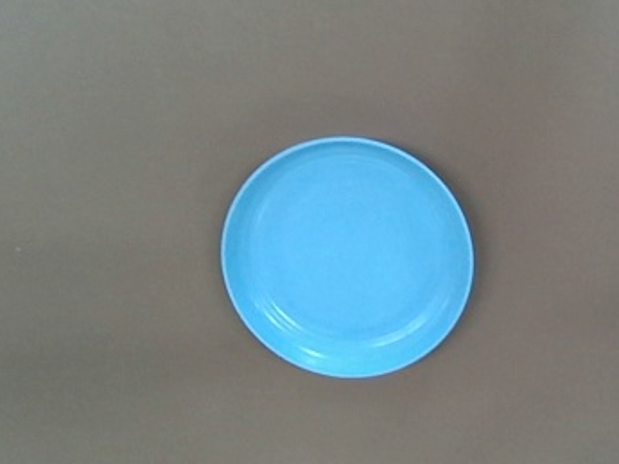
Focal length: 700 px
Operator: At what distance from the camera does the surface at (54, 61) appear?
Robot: Around 57.1cm
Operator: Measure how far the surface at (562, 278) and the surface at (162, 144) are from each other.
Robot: Around 33.8cm
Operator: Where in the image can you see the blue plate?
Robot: (347, 257)
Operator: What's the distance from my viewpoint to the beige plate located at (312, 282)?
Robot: I can't spot any beige plate.
